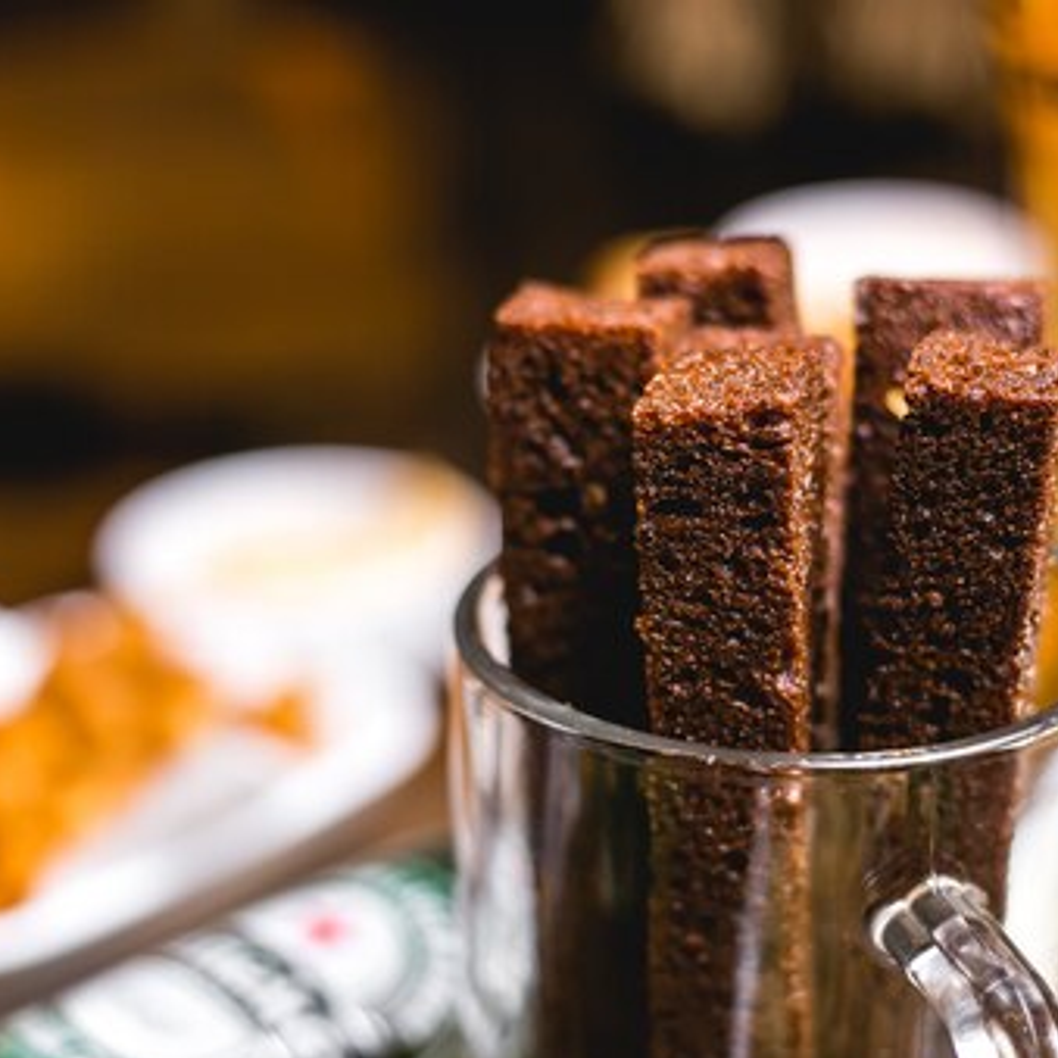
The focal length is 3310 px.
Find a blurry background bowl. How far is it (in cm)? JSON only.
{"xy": [884, 238], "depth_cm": 93.4}
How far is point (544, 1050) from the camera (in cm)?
52.3
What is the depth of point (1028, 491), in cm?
47.4
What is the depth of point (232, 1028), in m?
0.579
